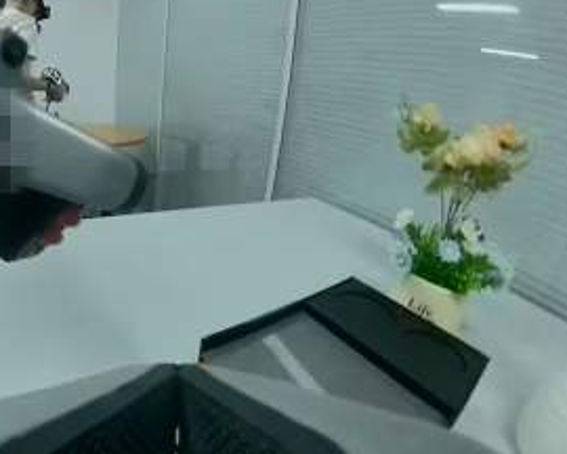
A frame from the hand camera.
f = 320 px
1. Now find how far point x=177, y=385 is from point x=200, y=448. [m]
Approximately 0.02 meters.
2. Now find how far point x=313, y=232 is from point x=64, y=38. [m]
Approximately 2.97 meters.
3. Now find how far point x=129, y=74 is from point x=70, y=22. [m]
Approximately 0.86 meters.
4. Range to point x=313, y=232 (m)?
Approximately 0.83 meters.
